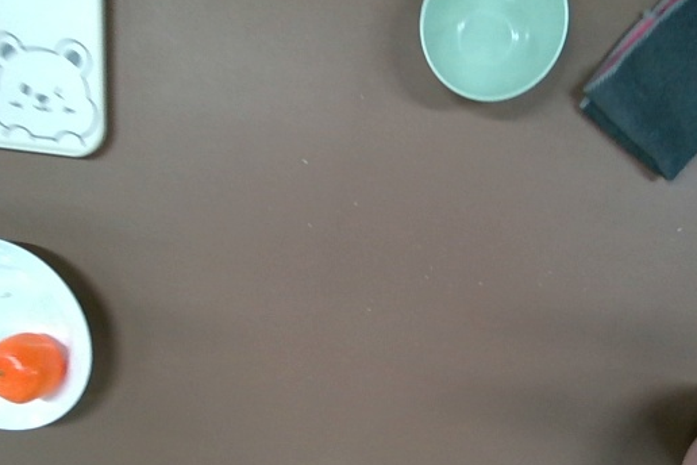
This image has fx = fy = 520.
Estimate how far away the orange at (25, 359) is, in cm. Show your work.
Actual size ≈ 7.3 cm
Edges: (25, 333), (25, 402)
Size in the image = 402 - 333 = 69 px
Depth = focal length × actual size / size in the image = 520 × 7.3 / 69 = 55.0 cm
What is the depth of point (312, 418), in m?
0.589
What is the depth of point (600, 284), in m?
0.520
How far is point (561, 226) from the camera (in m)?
0.510
